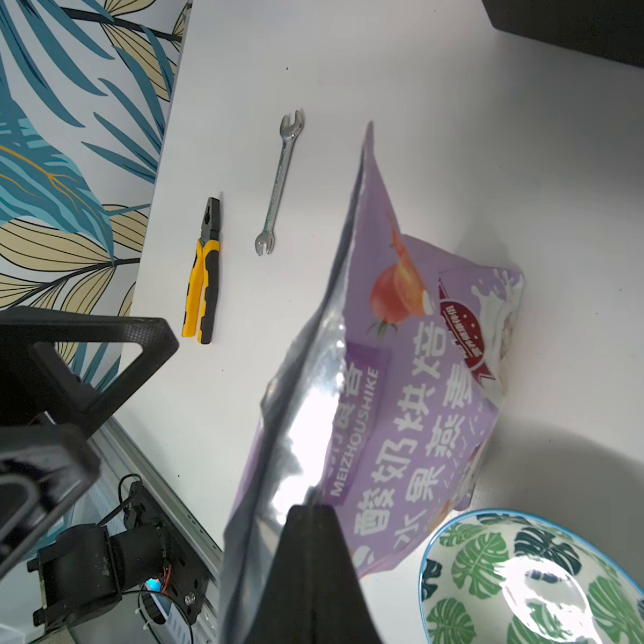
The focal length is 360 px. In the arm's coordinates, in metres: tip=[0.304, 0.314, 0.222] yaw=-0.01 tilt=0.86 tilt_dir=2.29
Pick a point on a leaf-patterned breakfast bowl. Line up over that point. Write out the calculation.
Leaf-patterned breakfast bowl: at (528, 586)
Spot straight below the gripper: (366, 494)
Offset right in the image ≈ 0.017 m
Offset up in the image ≈ -0.094 m
Image right, in the arm's axes = (cos(yaw), sin(yaw)) = (cos(-0.01), sin(-0.01)) = (1.000, -0.010)
Image up, in the arm's axes = (-sin(yaw), cos(yaw)) = (0.010, 1.000)
Move = offset right * image right + offset up * image up = 0.017 * (1.000, -0.010) + (-0.094) * (0.010, 1.000) = (0.016, -0.094) m
New position = tip + move = (0.304, 0.314) + (0.016, -0.094) = (0.320, 0.220) m
Distance to move = sqrt(0.016^2 + (-0.094)^2) = 0.095 m
Already lined up (within 0.02 m)? 0.095 >= 0.02, so no
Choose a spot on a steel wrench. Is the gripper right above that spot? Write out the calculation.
Steel wrench: at (278, 178)
Spot straight below the gripper: (366, 494)
Offset right in the image ≈ -0.201 m
Offset up in the image ≈ 0.237 m
Image right, in the arm's axes = (cos(yaw), sin(yaw)) = (cos(-0.01), sin(-0.01)) = (1.000, -0.010)
Image up, in the arm's axes = (-sin(yaw), cos(yaw)) = (0.010, 1.000)
Move = offset right * image right + offset up * image up = -0.201 * (1.000, -0.010) + 0.237 * (0.010, 1.000) = (-0.199, 0.239) m
New position = tip + move = (0.304, 0.314) + (-0.199, 0.239) = (0.105, 0.553) m
Distance to move = sqrt((-0.199)^2 + 0.239^2) = 0.311 m
Lined up (within 0.02 m)? 0.311 >= 0.02, so no
